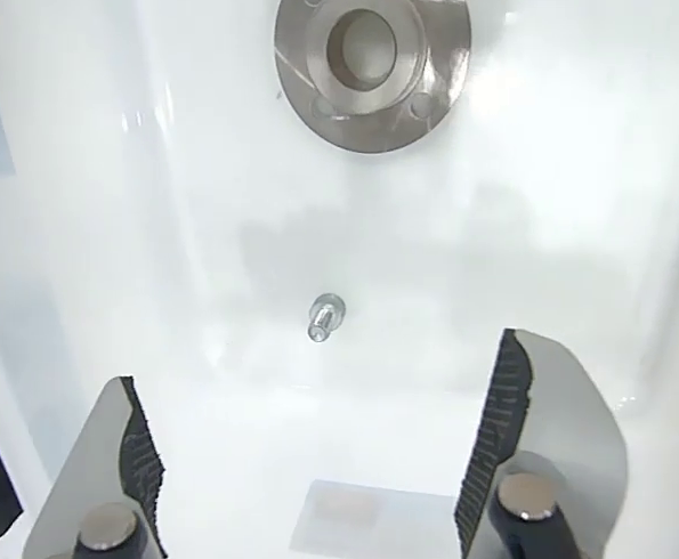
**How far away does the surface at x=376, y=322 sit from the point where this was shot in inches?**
Seen from the camera, the surface at x=376, y=322 lies at a depth of 8.3 inches.

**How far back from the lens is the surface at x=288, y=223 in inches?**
From the look of it, the surface at x=288, y=223 is 8.0 inches from the camera.

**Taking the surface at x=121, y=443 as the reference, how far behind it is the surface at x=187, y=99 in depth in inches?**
Along the optical axis, the surface at x=187, y=99 is offset behind the surface at x=121, y=443 by 3.7 inches.

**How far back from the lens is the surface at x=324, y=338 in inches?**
The z-distance from the camera to the surface at x=324, y=338 is 8.5 inches.

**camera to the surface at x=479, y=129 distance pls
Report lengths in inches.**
Measured from the camera, the surface at x=479, y=129 is 7.1 inches away.

